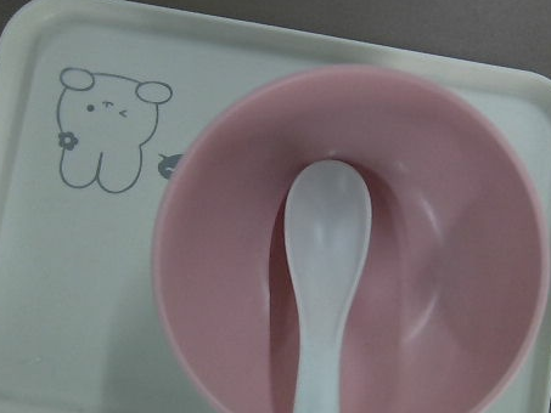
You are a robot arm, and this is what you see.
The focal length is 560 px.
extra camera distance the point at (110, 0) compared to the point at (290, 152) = 2.9 inches.
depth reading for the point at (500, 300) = 8.3 inches.
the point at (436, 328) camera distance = 9.1 inches.
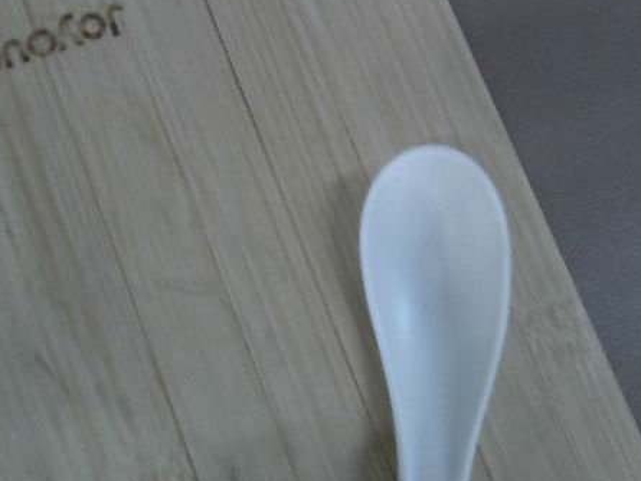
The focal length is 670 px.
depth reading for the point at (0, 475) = 6.4 inches.
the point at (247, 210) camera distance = 6.9 inches.
